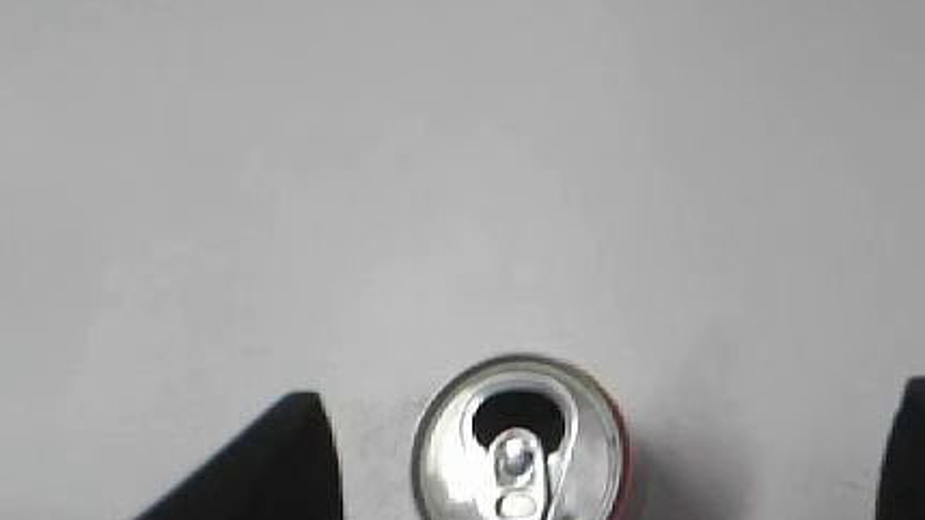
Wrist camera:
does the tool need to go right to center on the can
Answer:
Nope
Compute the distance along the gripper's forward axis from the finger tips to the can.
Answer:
12 centimetres
